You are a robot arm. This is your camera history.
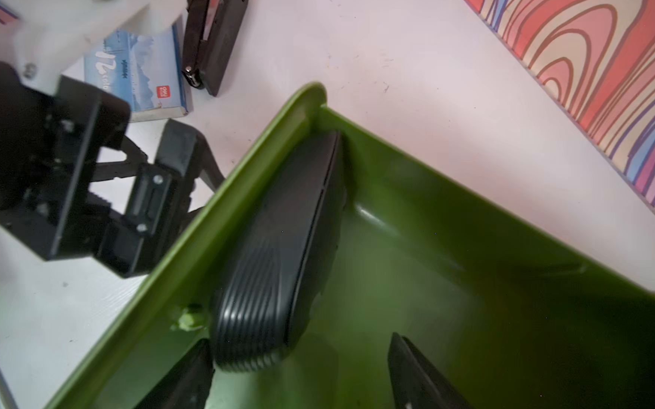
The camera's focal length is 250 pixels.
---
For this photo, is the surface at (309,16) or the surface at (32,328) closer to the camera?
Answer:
the surface at (32,328)
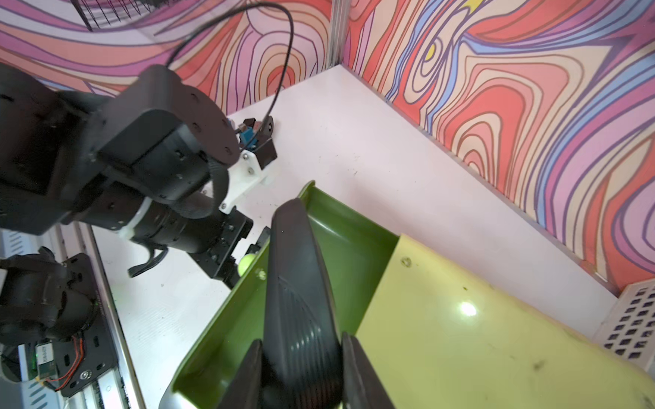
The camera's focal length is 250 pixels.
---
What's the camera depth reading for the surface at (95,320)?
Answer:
around 35.3 cm
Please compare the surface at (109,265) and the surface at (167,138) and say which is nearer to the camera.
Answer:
the surface at (167,138)
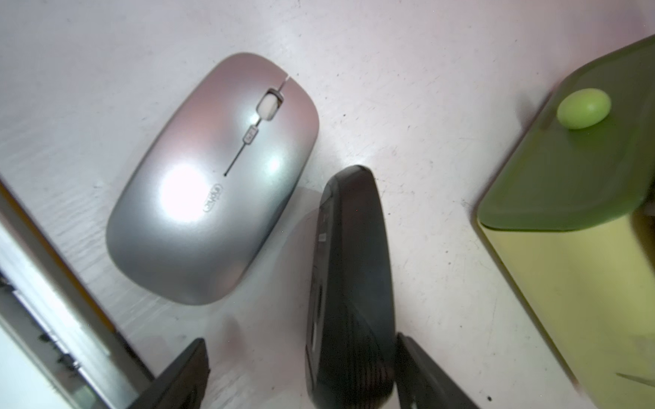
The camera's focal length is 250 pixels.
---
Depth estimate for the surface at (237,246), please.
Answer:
around 9.7 cm
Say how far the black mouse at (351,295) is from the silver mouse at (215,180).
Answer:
around 6.3 cm
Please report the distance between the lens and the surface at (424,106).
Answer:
around 17.8 cm
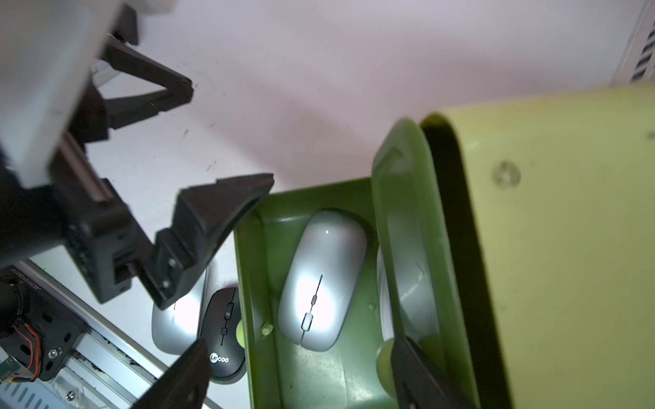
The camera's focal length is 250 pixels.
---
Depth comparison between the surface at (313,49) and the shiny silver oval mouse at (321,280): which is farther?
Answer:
the surface at (313,49)
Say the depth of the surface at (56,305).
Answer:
around 27.1 cm
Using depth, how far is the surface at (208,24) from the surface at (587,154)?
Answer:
around 41.6 cm
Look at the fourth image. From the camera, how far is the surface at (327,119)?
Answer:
around 33.1 cm
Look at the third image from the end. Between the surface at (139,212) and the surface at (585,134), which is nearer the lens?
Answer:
the surface at (139,212)
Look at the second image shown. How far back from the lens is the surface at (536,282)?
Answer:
around 47.7 cm
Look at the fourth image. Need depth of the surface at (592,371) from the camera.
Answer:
around 8.5 cm
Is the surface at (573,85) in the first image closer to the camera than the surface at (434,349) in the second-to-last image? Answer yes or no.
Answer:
no
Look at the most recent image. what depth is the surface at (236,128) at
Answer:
around 32.2 cm
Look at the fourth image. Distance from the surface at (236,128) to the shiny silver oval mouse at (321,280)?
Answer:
around 21.9 cm
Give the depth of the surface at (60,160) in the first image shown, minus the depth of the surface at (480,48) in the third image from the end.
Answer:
-41.5 cm
